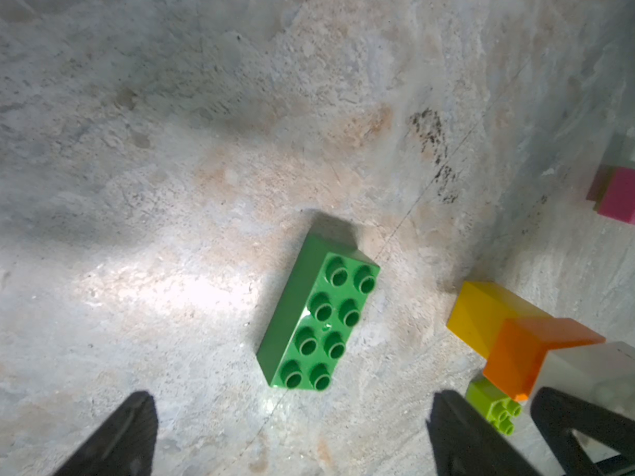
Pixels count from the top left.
To place the yellow brick at [485, 303] at the dark green brick at [332, 279], the robot would have to move it horizontally to the left in the image.
To place the orange brick at [530, 336] at the dark green brick at [332, 279], the robot would have to move it horizontally to the left in the image.
